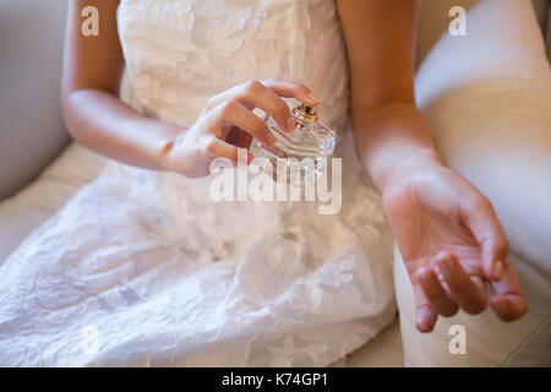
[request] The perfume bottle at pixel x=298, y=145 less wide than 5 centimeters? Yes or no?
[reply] No
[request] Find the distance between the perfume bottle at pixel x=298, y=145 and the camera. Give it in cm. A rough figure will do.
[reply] In camera coordinates, the perfume bottle at pixel x=298, y=145 has a depth of 60 centimeters.
